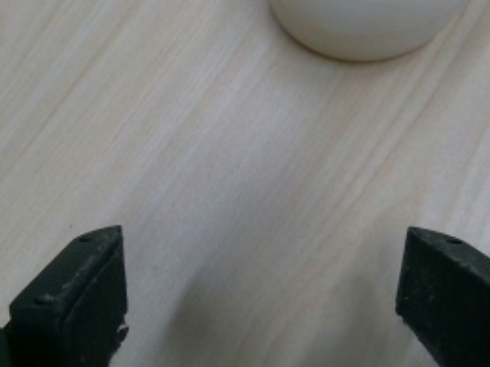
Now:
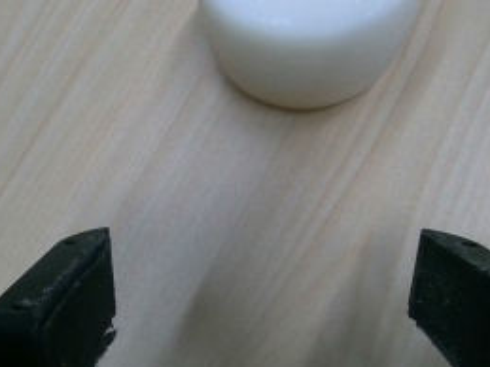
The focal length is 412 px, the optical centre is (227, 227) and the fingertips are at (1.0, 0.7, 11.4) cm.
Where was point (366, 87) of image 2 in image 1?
[426, 39]
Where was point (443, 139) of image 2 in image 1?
out of view
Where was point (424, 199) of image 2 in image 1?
[477, 163]
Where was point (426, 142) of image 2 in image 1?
[483, 101]
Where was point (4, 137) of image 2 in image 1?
[47, 77]
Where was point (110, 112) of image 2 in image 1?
[158, 57]
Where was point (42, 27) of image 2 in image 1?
out of view
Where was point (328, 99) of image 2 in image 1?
[387, 47]
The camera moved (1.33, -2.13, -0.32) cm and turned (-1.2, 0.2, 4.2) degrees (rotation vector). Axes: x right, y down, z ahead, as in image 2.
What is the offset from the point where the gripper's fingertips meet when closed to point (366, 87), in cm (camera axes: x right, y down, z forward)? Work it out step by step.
Same point in image 1: (426, 39)
Lens distortion: small
With the camera's turn undone = (426, 39) rotated by (1.2, -0.2, -4.2) degrees = (412, 15)
Parallax in y = 15 − 87 = -72 px
Pixels from centre = 15 − 227 = -212 px
Depth = (focal length × move down − pixels from centre × move ahead) ÷ parallax = (412 × (-2.13) − (-212) × (-0.32)) ÷ (-72) = (-877.56 − 67.84) ÷ (-72) = -945.4 ÷ (-72) = 13.1 cm
Right of the camera = (x − centre x) × depth ÷ focal length = (366 − 227) × 13.1 ÷ 412 = 4.4 cm
Down from the camera = (y − centre y) × depth ÷ focal length = (87 − 227) × 13.1 ÷ 412 = -4.5 cm
From the fingertips = (right, down, depth) − fingertips = (4.4, -4.5, 13.1) − (1.0, 0.7, 11.4) = (3.4, -5.2, 1.7) cm
Is that point where the fingertips would close? no
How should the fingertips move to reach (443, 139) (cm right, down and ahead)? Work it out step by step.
Same point in image 1: out of view, so can't triangulate
Estimated depth ≈ 12.9 cm
Right of the camera = (x − centre x) × depth ÷ focal length = (443 − 227) × 12.9 ÷ 412 = 6.8 cm
Down from the camera = (y − centre y) × depth ÷ focal length = (139 − 227) × 12.9 ÷ 412 = -2.8 cm
From the fingertips = (right, down, depth) − fingertips = (6.8, -2.8, 12.9) − (1.0, 0.7, 11.4) = (5.8, -3.5, 1.5) cm
Is that point where the fingertips would close? no
